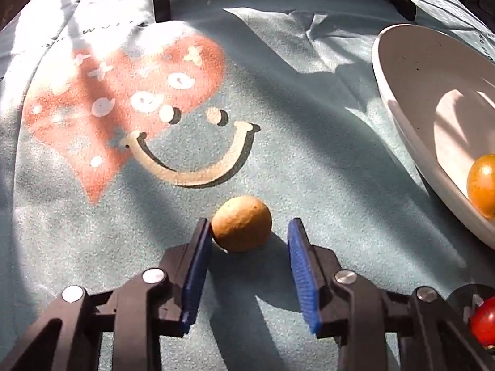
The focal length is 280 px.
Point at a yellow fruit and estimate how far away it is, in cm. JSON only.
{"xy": [242, 223], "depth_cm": 11.2}
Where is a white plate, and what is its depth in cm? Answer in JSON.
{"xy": [455, 110], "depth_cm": 19.3}
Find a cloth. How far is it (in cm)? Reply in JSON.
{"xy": [31, 196], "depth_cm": 11.9}
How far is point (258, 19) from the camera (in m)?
0.237
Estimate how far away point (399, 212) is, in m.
0.136
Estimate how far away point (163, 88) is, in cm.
17.9
